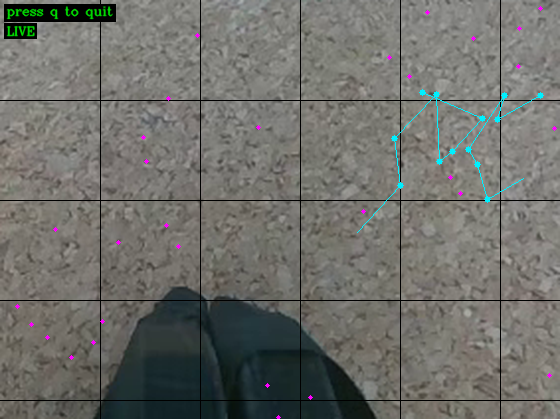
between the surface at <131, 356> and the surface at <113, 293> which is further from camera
The surface at <113, 293>
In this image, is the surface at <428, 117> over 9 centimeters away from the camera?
Yes
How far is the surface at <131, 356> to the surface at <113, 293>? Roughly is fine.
Roughly 3 centimeters
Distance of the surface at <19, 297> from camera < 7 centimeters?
No
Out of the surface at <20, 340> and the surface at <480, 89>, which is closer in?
The surface at <20, 340>
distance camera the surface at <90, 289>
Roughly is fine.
Roughly 11 centimeters
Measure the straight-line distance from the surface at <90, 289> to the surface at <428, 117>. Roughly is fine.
Roughly 6 centimeters
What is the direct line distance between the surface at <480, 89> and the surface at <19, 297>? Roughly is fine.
Roughly 8 centimeters
